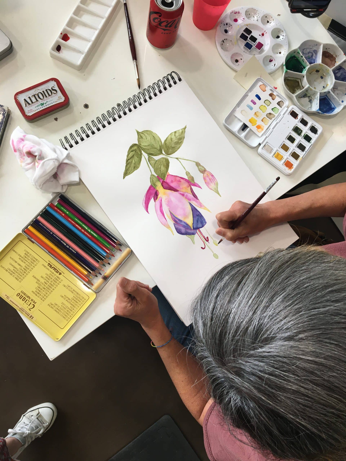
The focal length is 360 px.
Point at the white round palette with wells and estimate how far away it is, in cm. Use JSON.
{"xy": [251, 38], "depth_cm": 79.4}
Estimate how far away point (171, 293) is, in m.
0.711
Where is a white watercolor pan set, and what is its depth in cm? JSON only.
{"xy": [277, 133], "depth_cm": 77.6}
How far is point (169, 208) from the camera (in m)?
0.733
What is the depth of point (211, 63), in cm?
80.2
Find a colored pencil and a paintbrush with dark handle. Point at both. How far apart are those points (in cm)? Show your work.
Colored pencil: pixel (72, 236), depth ≈ 71.5 cm
Paintbrush with dark handle: pixel (251, 207), depth ≈ 68.7 cm
Gap in the image plane ≈ 35.5 cm
Depth gap = 71.5 - 68.7 = 2.8 cm
Distance = √(gap in the image plane² + depth gap²) = √(35.5² + 2.8²) = 35.6 cm
